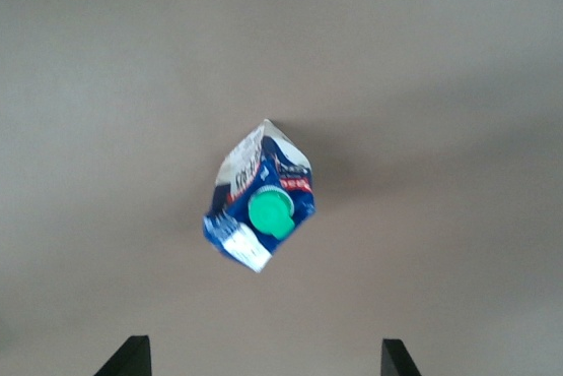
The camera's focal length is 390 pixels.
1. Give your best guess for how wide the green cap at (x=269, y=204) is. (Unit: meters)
I'd estimate 0.036 meters.
